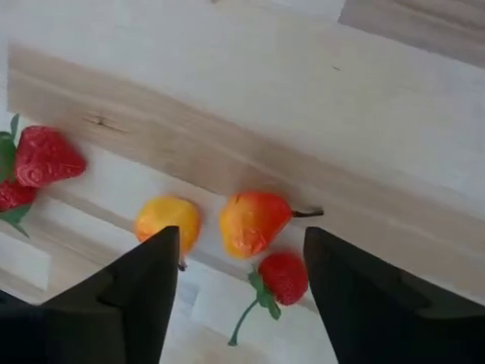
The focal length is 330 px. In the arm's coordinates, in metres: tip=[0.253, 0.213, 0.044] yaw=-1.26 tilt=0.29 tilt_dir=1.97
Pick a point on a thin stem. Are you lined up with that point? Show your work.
Thin stem: pixel (232, 343)
Going straight down, the gripper lands at: (266, 180)
Offset right in the image ~ -0.014 m
Offset up in the image ~ -0.110 m
Image right, in the arm's axes = (cos(yaw), sin(yaw)) = (cos(-1.26), sin(-1.26)) = (0.306, -0.952)
Image up, in the arm's axes = (-sin(yaw), cos(yaw)) = (0.952, 0.306)
Move = offset right * image right + offset up * image up = -0.014 * (0.306, -0.952) + (-0.110) * (0.952, 0.306) = (-0.109, -0.020) m
Target = tip + move = (0.253, 0.213) + (-0.109, -0.020) = (0.144, 0.193) m
Distance to move = sqrt((-0.109)**2 + (-0.020)**2) = 0.111 m
Lined up (within 0.02 m)? 0.111 >= 0.02, so no
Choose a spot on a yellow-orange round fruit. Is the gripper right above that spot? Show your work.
Yellow-orange round fruit: pixel (167, 210)
Going straight down, the gripper lands at: (266, 180)
Offset right in the image ~ -0.046 m
Offset up in the image ~ -0.016 m
Image right, in the arm's axes = (cos(yaw), sin(yaw)) = (cos(-1.26), sin(-1.26)) = (0.306, -0.952)
Image up, in the arm's axes = (-sin(yaw), cos(yaw)) = (0.952, 0.306)
Move = offset right * image right + offset up * image up = -0.046 * (0.306, -0.952) + (-0.016) * (0.952, 0.306) = (-0.029, 0.039) m
Target = tip + move = (0.253, 0.213) + (-0.029, 0.039) = (0.224, 0.252) m
Distance to move = sqrt((-0.029)**2 + 0.039**2) = 0.049 m
Lined up (within 0.02 m)? 0.049 >= 0.02, so no
